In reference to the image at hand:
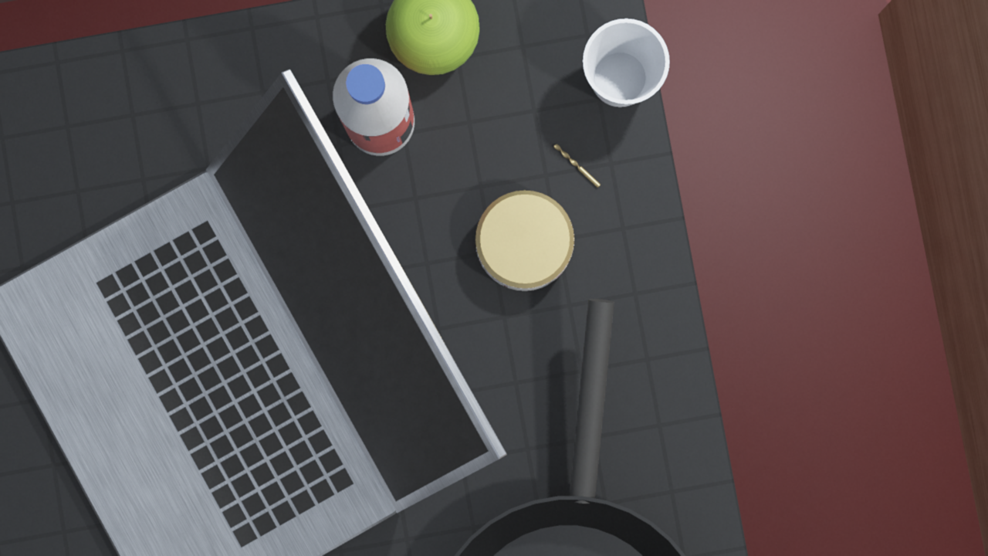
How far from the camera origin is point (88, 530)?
155.8 cm

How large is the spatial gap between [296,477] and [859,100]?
97.8cm

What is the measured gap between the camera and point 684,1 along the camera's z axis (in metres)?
2.207

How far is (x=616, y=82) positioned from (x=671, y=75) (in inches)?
24.74

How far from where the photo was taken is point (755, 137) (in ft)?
7.196

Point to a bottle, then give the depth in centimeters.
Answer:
(374, 106), 143.1 centimeters

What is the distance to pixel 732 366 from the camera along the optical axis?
7.121 ft

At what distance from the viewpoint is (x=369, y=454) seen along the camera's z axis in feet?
5.066

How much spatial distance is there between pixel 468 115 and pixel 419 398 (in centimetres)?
29.0

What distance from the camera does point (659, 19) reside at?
2.205 meters

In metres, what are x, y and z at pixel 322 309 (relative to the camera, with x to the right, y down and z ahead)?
(-0.144, 0.026, 1.502)

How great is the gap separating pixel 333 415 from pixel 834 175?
2.883 ft

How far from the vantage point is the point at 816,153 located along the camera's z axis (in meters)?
2.192

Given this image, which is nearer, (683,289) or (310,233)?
(310,233)

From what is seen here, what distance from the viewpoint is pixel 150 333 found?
1.559 meters

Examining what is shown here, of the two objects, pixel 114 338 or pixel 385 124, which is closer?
pixel 385 124

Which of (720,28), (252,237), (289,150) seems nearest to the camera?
(289,150)

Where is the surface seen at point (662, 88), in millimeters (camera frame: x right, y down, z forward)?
(207, -233, 2198)
